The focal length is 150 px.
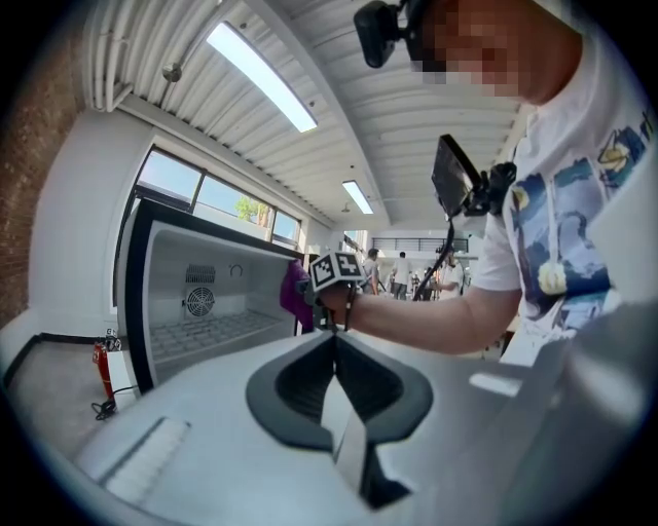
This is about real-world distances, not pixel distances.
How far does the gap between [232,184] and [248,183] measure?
0.30 meters

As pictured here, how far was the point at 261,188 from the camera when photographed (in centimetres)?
247.5

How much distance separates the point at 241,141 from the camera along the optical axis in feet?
5.28

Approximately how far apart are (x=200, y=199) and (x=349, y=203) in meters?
2.76

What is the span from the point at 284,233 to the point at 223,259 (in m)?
3.15

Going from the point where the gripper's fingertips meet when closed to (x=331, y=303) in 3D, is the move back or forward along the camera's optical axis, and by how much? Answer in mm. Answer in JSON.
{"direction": "forward", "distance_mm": 175}

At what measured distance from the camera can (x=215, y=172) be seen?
1872 millimetres

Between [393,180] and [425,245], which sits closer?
[393,180]

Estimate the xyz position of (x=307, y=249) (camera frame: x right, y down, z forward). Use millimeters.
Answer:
(-470, -189, 3626)

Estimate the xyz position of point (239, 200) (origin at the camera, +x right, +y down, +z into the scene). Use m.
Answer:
(-1.575, -1.000, 2.458)

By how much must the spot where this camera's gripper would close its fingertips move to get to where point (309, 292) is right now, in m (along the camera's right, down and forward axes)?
(-0.044, 0.018, 0.197)

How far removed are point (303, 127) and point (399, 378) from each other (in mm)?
1612

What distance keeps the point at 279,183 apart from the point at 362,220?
7.384 ft

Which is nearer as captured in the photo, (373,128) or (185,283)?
(185,283)

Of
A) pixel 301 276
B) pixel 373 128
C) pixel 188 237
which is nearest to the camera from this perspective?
pixel 188 237

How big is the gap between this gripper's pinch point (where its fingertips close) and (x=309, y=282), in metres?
0.22

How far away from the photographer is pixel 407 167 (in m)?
1.86

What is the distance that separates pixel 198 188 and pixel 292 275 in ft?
8.10

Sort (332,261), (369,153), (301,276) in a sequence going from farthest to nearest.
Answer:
(369,153)
(301,276)
(332,261)

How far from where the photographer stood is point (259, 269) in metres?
0.45

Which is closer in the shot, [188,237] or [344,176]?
[188,237]

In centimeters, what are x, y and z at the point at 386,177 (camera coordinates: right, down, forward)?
(89.7, -123.7, 217.0)

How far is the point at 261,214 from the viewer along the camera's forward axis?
2920 mm

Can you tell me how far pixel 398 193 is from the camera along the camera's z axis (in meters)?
2.57

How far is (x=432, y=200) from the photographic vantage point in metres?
2.53

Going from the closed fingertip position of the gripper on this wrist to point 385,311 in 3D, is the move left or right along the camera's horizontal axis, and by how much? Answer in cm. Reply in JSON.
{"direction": "right", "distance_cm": 9.1}

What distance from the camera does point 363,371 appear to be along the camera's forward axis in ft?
0.24
